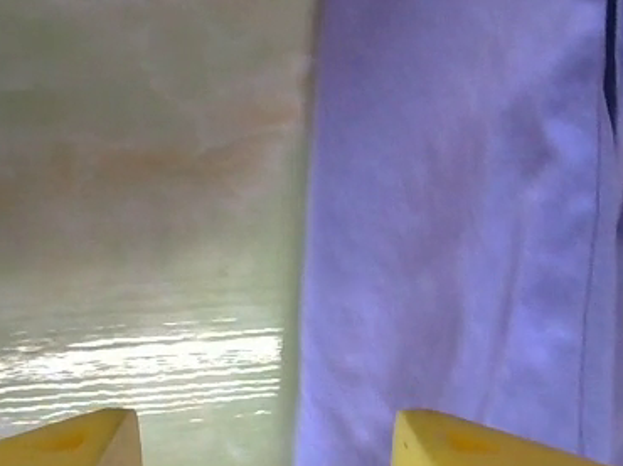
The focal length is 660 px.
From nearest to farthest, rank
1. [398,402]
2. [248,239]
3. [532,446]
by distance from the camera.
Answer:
[532,446], [248,239], [398,402]

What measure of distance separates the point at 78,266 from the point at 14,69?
4.8 cm

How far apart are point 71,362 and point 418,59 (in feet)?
0.38

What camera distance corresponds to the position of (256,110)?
160 millimetres

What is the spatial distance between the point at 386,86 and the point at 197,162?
52mm

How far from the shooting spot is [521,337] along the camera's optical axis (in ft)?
0.65

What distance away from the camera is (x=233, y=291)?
0.17 meters

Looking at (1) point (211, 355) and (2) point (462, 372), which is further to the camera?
(2) point (462, 372)

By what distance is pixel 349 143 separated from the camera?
6.66 inches

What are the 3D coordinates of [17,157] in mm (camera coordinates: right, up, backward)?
(-67, 17, -145)

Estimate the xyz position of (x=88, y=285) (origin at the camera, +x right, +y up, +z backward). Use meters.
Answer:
(-0.053, -0.013, -0.156)

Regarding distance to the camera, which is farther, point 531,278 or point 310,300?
point 531,278

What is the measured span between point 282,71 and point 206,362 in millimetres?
76

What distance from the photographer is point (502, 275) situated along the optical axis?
7.53 inches

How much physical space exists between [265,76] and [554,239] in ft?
0.32

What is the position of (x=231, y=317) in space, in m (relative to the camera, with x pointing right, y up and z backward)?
(-0.020, -0.021, -0.169)

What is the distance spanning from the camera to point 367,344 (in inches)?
7.14

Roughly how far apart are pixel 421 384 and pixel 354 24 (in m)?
0.10

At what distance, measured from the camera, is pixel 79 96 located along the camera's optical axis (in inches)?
5.76

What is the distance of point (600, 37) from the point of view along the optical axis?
18.6cm

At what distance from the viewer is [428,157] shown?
6.96 inches

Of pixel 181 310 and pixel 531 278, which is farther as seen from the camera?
pixel 531 278

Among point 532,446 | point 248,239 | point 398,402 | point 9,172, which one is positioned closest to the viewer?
point 532,446
